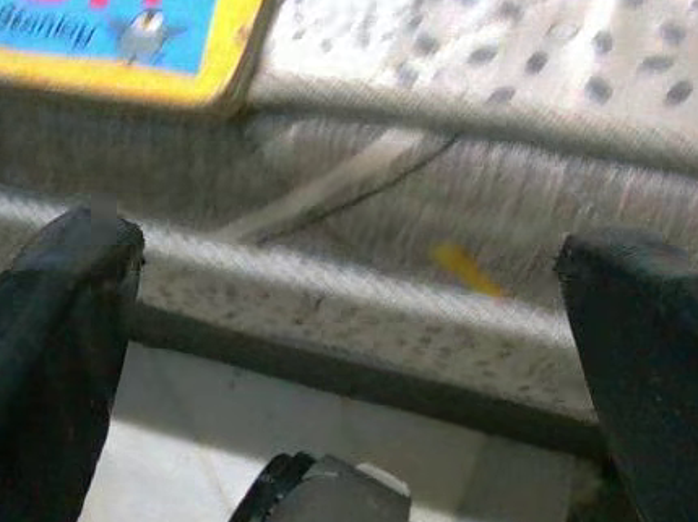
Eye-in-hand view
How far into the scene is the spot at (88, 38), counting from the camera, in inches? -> Around 8.3 in
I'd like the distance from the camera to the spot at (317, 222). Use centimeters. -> Around 23.4 cm
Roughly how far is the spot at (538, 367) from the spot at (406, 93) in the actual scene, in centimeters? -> Around 13.5 cm
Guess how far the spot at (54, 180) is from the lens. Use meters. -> Around 0.248 m
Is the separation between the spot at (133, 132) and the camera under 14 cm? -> No
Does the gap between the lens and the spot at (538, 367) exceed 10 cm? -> Yes
